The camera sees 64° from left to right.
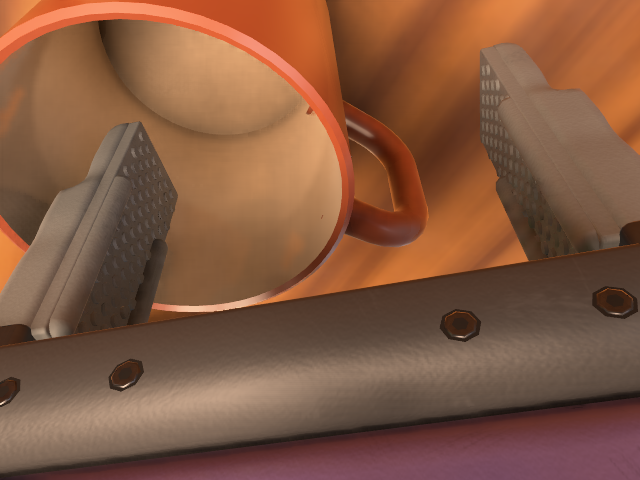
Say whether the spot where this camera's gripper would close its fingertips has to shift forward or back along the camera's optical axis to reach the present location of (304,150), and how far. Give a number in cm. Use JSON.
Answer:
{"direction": "forward", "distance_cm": 2.9}

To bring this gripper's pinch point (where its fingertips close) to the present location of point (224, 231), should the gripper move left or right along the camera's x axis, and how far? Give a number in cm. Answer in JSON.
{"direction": "left", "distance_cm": 3.1}

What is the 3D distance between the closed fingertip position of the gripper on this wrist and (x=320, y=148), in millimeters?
15

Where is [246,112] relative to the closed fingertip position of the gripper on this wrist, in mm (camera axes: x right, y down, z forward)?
(-28, -19, 57)

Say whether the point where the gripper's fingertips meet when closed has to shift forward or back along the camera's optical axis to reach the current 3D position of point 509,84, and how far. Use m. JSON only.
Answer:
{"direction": "back", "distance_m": 0.032}

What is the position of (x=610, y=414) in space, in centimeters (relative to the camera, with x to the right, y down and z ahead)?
(2.9, 1.7, 5.1)

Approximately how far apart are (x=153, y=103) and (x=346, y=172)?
11.8 centimetres

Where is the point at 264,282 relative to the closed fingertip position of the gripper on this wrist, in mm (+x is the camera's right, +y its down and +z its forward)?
(-15, 45, 2)

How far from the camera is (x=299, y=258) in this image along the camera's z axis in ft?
0.482

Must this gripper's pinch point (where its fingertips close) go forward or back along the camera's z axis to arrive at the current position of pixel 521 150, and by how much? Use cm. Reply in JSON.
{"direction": "back", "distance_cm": 4.6}

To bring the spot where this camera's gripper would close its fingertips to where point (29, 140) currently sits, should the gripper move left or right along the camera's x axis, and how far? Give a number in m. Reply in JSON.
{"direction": "left", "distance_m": 0.077}

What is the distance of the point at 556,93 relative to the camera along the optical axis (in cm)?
11.0

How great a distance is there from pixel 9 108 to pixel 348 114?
10.7cm

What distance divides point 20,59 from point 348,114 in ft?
0.342

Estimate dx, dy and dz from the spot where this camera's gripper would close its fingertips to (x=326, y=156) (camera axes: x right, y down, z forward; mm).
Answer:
(4, 7, 5)

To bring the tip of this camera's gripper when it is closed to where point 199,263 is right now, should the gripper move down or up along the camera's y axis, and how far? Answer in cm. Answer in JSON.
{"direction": "down", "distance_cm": 4.0}

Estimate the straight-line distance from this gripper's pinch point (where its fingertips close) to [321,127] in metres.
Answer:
0.021

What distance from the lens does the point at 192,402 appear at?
0.062 m

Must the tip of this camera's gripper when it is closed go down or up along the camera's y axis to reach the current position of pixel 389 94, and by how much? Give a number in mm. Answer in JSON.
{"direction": "up", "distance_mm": 27}

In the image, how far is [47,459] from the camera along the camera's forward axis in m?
0.060
